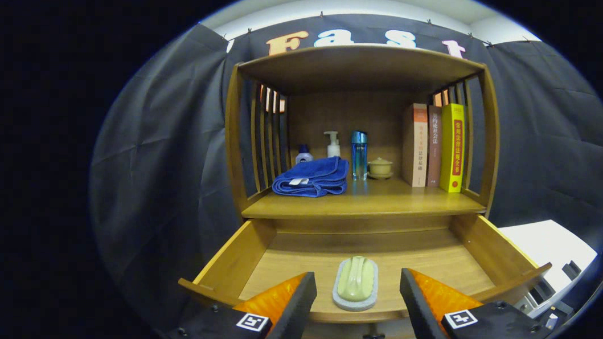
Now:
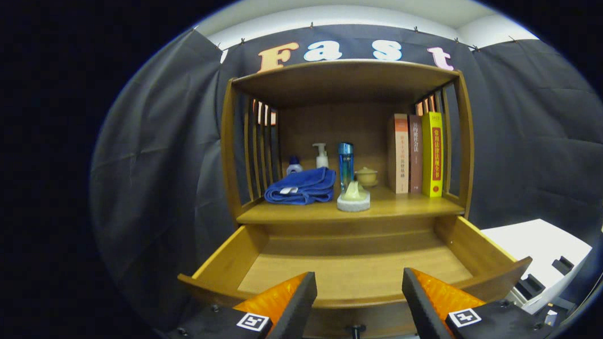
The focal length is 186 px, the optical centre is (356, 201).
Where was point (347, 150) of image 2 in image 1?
[360, 139]
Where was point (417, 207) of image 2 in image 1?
[434, 203]
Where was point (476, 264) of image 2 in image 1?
[495, 266]
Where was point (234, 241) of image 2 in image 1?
[240, 238]
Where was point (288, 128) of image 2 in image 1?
[298, 115]
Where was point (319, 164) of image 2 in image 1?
[331, 153]
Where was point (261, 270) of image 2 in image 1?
[268, 268]
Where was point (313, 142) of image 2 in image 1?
[324, 130]
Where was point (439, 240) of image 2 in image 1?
[455, 239]
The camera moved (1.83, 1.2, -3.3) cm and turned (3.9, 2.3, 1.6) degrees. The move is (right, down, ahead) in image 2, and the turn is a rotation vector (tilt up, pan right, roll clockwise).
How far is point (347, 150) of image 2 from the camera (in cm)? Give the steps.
Same point in image 1: (360, 139)
Lens distortion: too large to triangulate
Estimated depth ≈ 62.9 cm
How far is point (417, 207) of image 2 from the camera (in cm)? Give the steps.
Same point in image 1: (434, 203)
Lens distortion: small
With the camera's turn undone = (434, 203) rotated by (-3.9, -2.3, -1.6) degrees = (426, 214)
Parallax in x = 426 − 417 = 9 px, too small to triangulate
Estimated depth ≈ 42.6 cm
